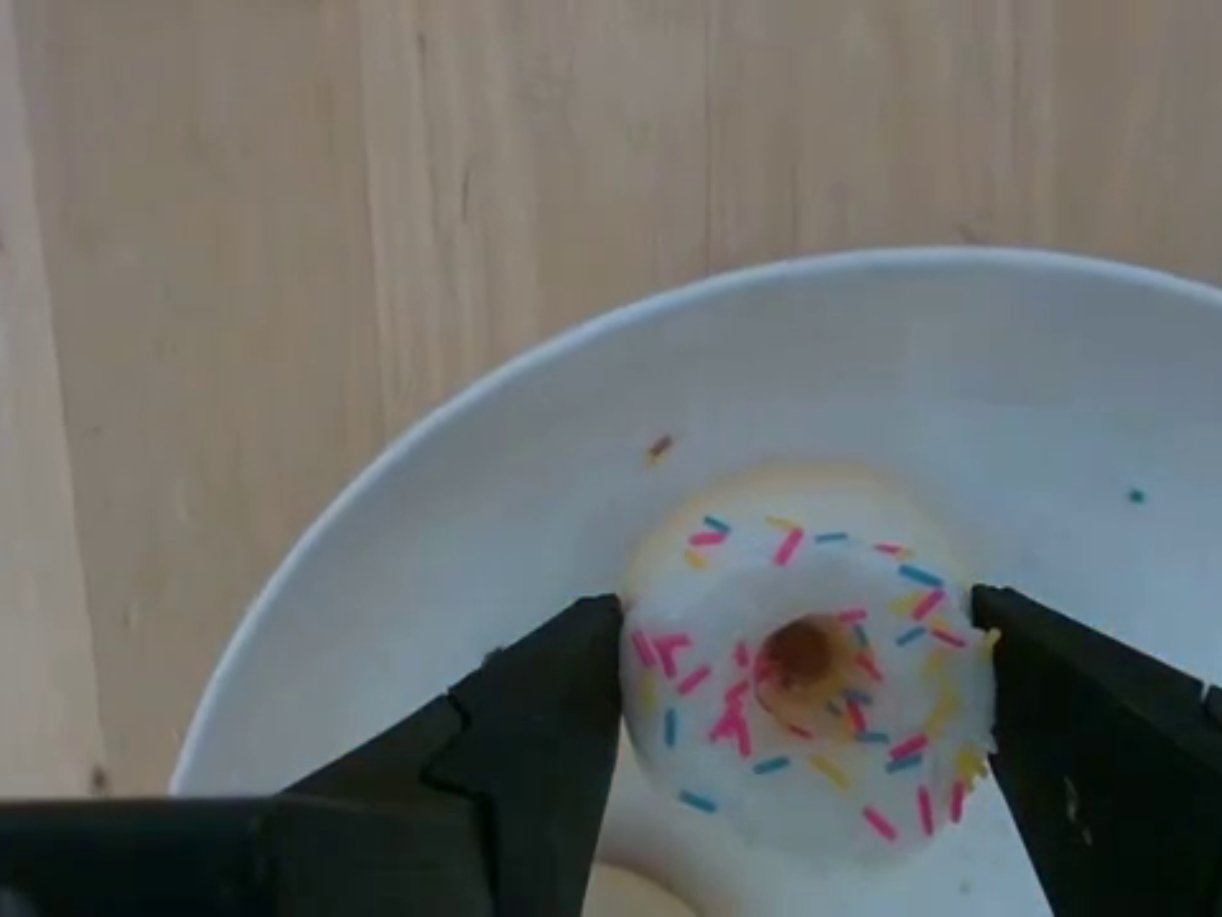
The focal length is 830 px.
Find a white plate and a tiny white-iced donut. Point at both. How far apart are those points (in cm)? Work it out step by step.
White plate: at (1052, 383), depth ≈ 10.3 cm
Tiny white-iced donut: at (803, 648), depth ≈ 10.0 cm
Difference in the image plane ≈ 4.5 cm
Depth difference = 10.3 - 10.0 = 0.3 cm
Distance = √(difference in the image plane² + depth difference²) = √(4.5² + 0.3²) = 4.5 cm
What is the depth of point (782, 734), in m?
0.10
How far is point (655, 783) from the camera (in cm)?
9.5
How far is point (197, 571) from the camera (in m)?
0.12
